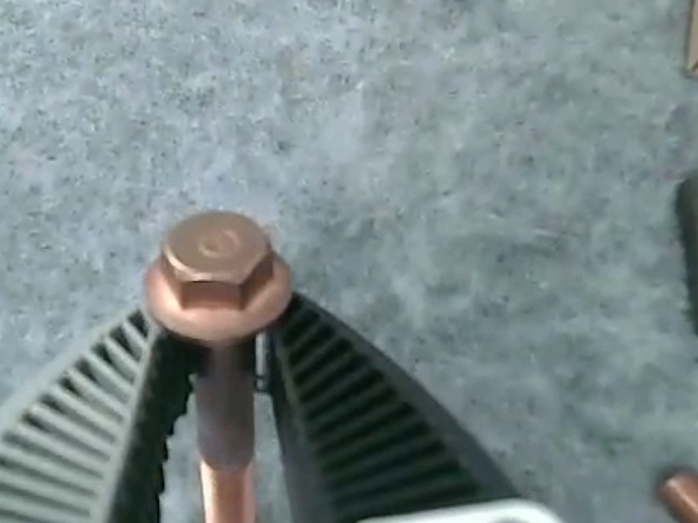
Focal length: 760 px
[request] Need the farther of the bolt at (217,271) and point (487,161) from the camera.
a: the bolt at (217,271) b: point (487,161)
[reply] b
[request] Depth to point (248,334), please.
a: 5.8 cm b: 20.0 cm c: 10.8 cm
[reply] c
[request] Given 40 cm, is point (29,305) nearer the camera than that?
a: No b: Yes
[reply] b
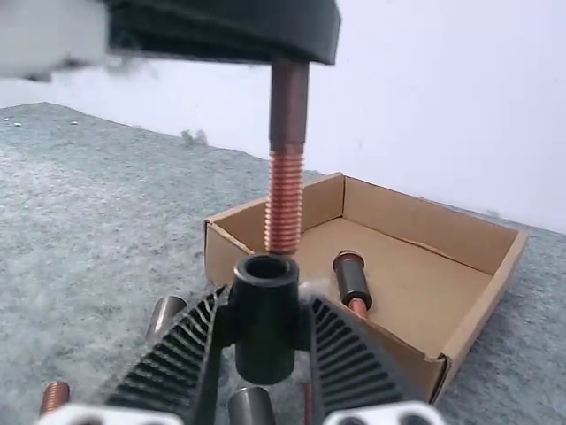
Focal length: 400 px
[request] Need the farther of the loose bolt at (54,396) and the box at (460,256) from the camera.
a: the loose bolt b: the box
[reply] b
[request] Depth to the black sleeve at (265,315), please.
a: 22.2 cm b: 10.9 cm
[reply] b
[request] Given 15 cm, is point (286,232) nearer the camera than that?
a: No b: Yes
[reply] b
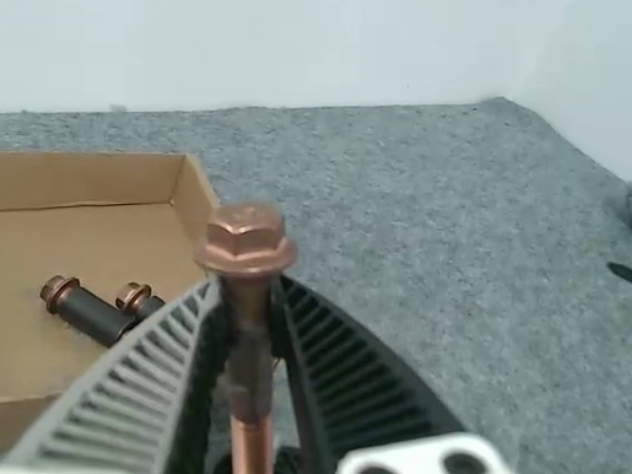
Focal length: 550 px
[request] Need the farther of the copper bolt at (246,248) and point (610,200) from the camera.
a: point (610,200) b: the copper bolt at (246,248)
[reply] a
[request] Depth to point (255,397), please.
a: 7.7 cm b: 12.2 cm
[reply] b
[request] Given 6 cm, is point (249,251) nearer the camera than that?
a: Yes b: No
[reply] b
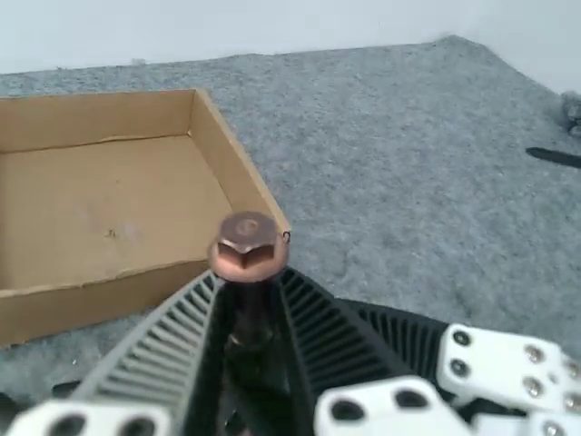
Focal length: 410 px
[request] Need the farther of point (448,284) and point (431,410) from the camera.
a: point (448,284) b: point (431,410)
[reply] a
[request] Depth to point (315,14), please.
a: 52.4 cm b: 76.0 cm
[reply] a
[request] Given 20 cm, is point (344,325) nearer the camera than that?
a: No b: Yes
[reply] b
